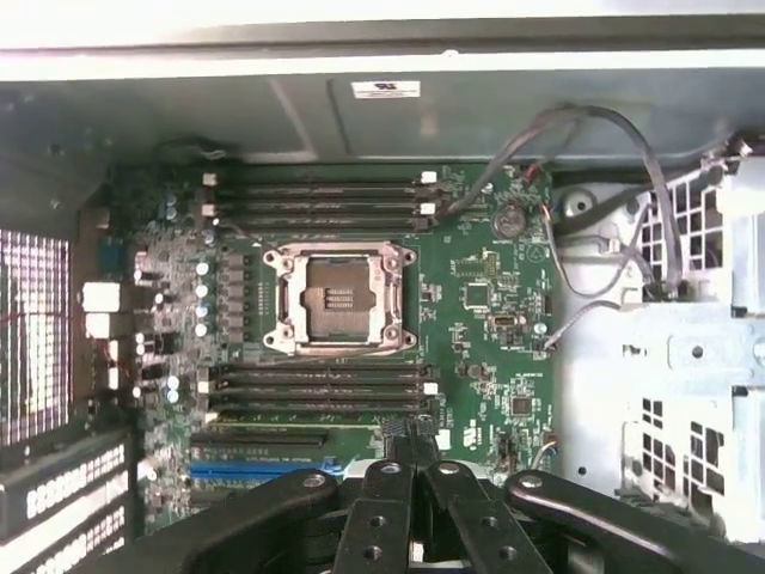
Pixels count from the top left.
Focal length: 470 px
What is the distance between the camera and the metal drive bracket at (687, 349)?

23.4 cm

